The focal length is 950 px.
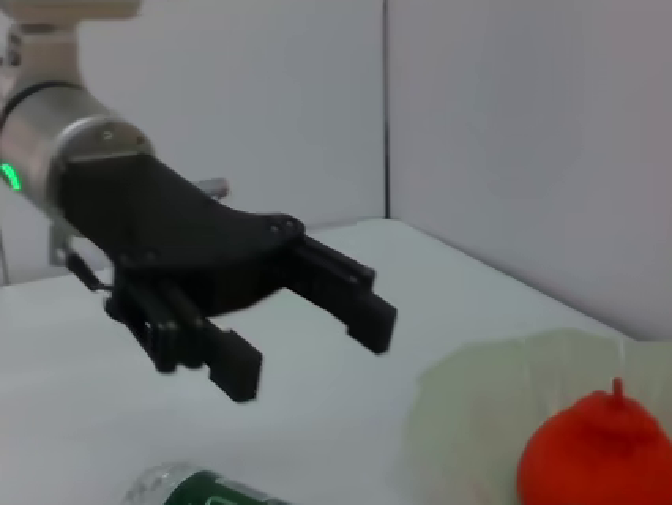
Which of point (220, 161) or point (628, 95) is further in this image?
point (220, 161)

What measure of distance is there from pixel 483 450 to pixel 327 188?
19.08 inches

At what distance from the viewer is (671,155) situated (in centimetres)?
68.7

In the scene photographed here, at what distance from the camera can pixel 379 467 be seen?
0.574 m

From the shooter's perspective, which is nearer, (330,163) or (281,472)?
(281,472)

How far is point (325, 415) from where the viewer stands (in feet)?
2.087

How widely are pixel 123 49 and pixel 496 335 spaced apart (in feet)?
1.384

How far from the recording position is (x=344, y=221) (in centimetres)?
102.5

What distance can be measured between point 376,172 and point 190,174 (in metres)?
0.205

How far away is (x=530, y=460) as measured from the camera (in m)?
0.507

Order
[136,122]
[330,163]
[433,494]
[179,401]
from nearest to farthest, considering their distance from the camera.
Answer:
[433,494] < [179,401] < [136,122] < [330,163]

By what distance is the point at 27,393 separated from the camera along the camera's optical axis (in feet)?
2.217

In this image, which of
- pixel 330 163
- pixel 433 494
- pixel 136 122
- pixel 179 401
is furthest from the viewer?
pixel 330 163

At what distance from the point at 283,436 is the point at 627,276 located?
0.310 meters

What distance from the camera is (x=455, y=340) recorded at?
74.2 cm

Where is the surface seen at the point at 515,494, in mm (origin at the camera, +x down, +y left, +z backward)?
(136, -100, -534)

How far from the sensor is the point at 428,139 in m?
0.948

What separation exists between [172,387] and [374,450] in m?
0.168

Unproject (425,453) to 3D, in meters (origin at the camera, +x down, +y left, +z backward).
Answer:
(0.111, -0.049, -0.523)

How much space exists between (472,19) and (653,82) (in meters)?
0.212

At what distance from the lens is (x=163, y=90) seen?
0.900 metres

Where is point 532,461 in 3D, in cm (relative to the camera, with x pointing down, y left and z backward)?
(11.1, -10.4, -50.5)

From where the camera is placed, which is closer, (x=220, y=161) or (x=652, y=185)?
(x=652, y=185)
